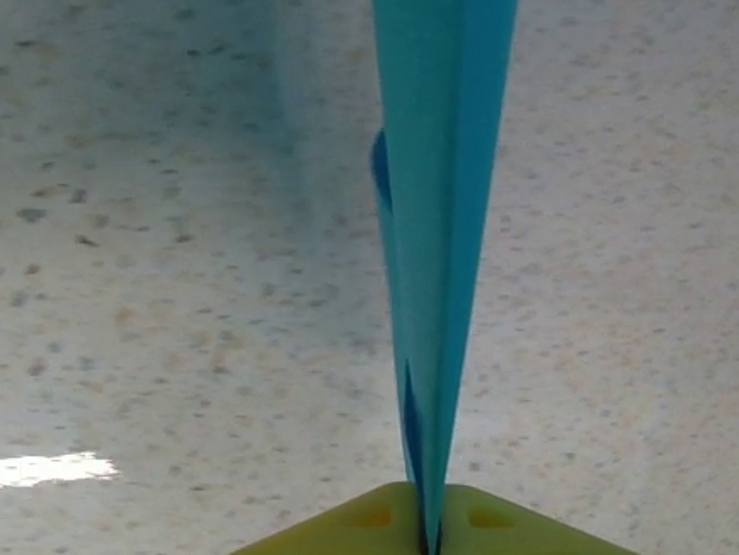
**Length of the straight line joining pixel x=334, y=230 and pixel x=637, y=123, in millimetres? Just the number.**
125

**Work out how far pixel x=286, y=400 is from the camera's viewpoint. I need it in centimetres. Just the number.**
18.9

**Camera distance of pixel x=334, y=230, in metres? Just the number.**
0.183

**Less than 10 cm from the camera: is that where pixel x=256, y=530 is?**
no

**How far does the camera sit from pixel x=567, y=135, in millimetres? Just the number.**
217

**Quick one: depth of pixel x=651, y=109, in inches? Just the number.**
9.2

